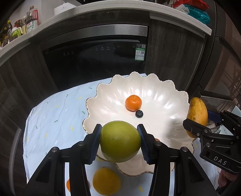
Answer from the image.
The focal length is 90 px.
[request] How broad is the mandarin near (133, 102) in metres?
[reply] About 0.047 metres.
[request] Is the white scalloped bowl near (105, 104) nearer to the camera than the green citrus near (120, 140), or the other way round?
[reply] The green citrus.
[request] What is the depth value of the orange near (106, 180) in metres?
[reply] About 0.115 metres.
